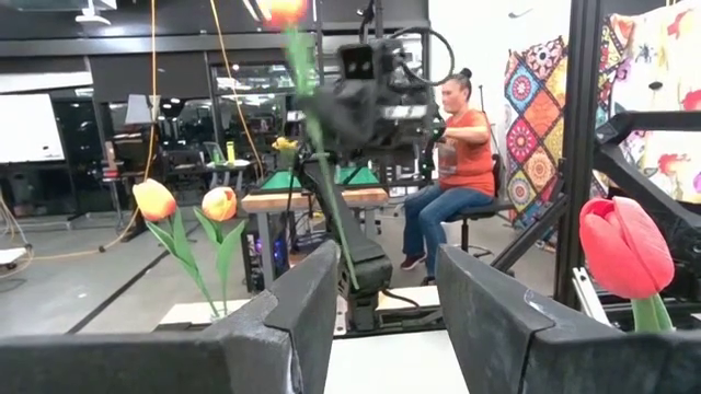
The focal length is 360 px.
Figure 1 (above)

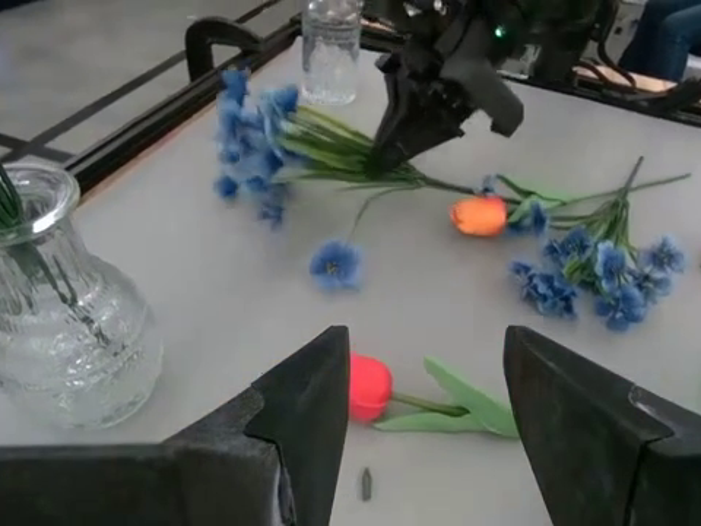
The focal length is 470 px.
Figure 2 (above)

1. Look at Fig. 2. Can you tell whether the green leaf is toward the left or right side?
Right.
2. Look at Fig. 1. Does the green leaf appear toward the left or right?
Left.
